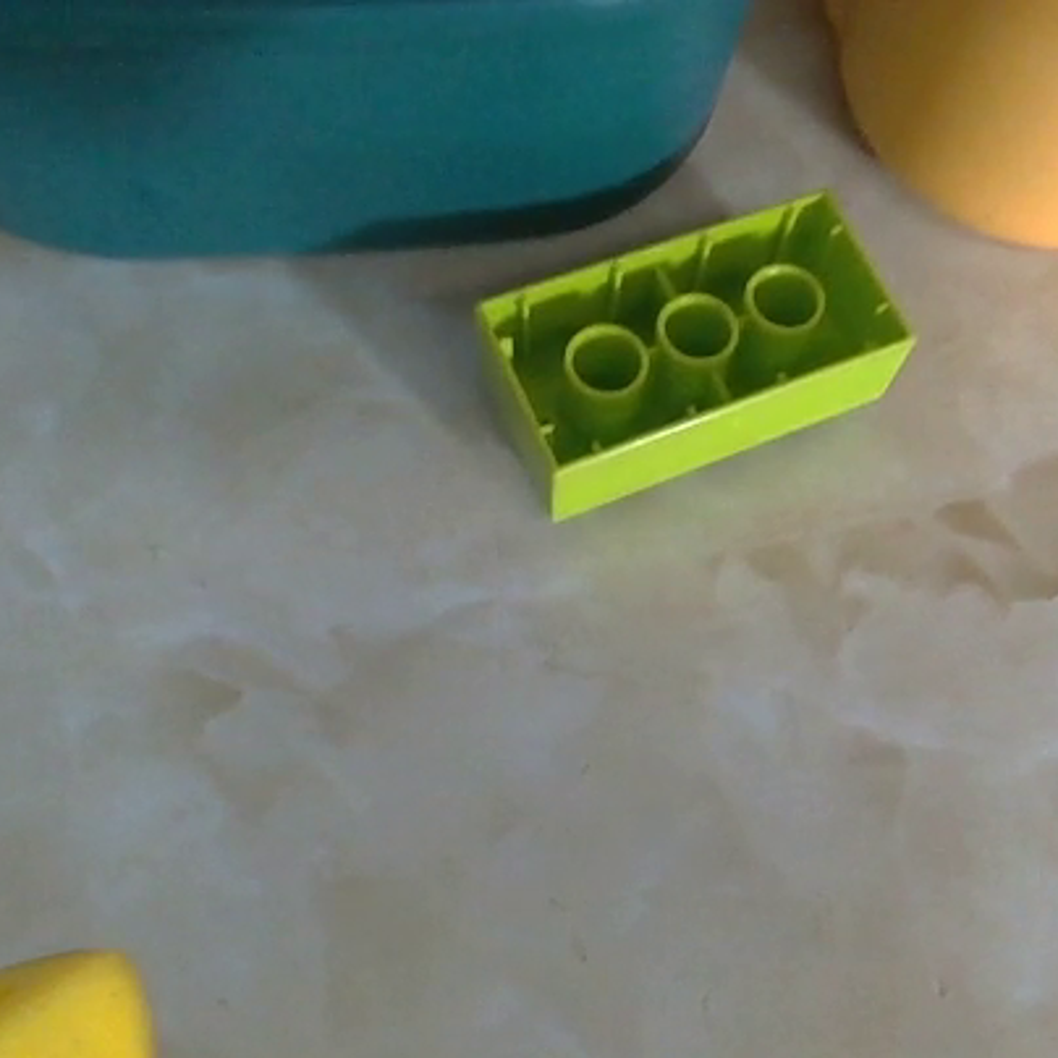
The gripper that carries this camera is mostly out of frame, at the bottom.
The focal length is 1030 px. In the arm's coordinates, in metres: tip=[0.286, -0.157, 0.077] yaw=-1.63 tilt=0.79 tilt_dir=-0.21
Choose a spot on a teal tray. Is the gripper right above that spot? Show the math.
Teal tray: at (278, 119)
Spot straight below the gripper: (596, 1001)
Offset right in the picture ≈ -0.051 m
Offset up in the picture ≈ 0.113 m
Picture right, in the arm's axes = (cos(yaw), sin(yaw)) = (cos(-1.63), sin(-1.63)) = (-0.059, -0.998)
Picture up, in the arm's axes = (-sin(yaw), cos(yaw)) = (0.998, -0.059)
Move = offset right × picture right + offset up × picture up = -0.051 × (-0.059, -0.998) + 0.113 × (0.998, -0.059) = (0.116, 0.044) m
Goal = tip + move = (0.286, -0.157) + (0.116, 0.044) = (0.402, -0.113) m
Distance to move = √(0.116² + 0.044²) = 0.124 m
Lined up (within 0.02 m)? 0.124 ≥ 0.02, so no
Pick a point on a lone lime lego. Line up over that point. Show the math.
Lone lime lego: at (697, 349)
Spot straight below the gripper: (596, 1001)
Offset right in the picture ≈ 0.013 m
Offset up in the picture ≈ 0.103 m
Picture right, in the arm's axes = (cos(yaw), sin(yaw)) = (cos(-1.63), sin(-1.63)) = (-0.059, -0.998)
Picture up, in the arm's axes = (-sin(yaw), cos(yaw)) = (0.998, -0.059)
Move = offset right × picture right + offset up × picture up = 0.013 × (-0.059, -0.998) + 0.103 × (0.998, -0.059) = (0.102, -0.019) m
Goal = tip + move = (0.286, -0.157) + (0.102, -0.019) = (0.388, -0.176) m
Distance to move = √(0.102² + (-0.019)²) = 0.104 m
Already lined up (within 0.02 m)? 0.104 ≥ 0.02, so no
